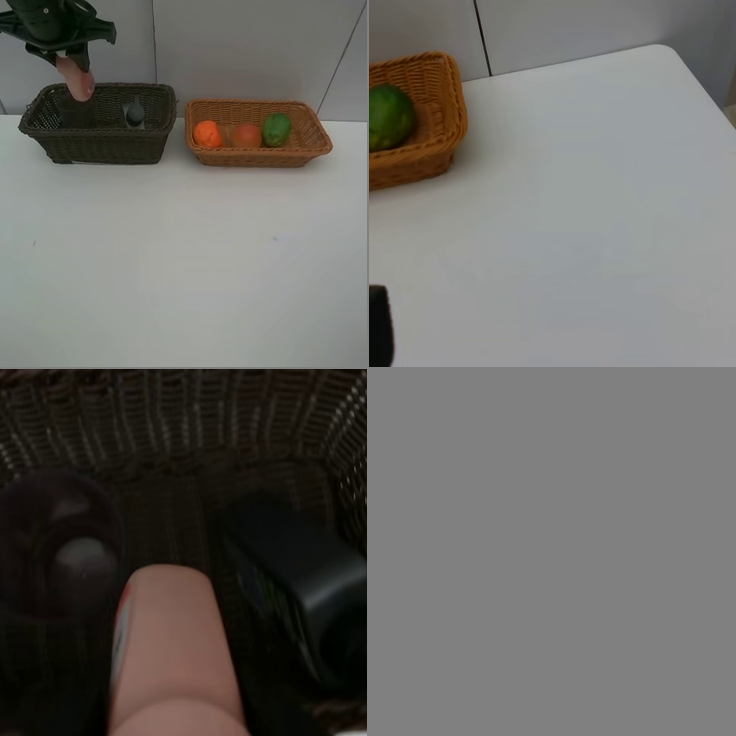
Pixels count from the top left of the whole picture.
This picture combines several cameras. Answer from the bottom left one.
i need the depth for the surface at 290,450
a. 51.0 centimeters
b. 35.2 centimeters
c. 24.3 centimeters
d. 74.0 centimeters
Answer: b
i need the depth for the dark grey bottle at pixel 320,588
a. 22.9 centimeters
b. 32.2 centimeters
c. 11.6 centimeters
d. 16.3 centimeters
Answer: a
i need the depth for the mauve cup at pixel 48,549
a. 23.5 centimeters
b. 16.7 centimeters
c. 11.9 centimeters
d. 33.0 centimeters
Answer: d
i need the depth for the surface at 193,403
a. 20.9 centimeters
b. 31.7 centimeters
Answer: b
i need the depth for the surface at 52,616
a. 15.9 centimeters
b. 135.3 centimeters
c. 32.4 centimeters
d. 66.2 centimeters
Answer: c
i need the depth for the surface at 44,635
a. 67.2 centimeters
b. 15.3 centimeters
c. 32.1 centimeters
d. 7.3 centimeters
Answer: c
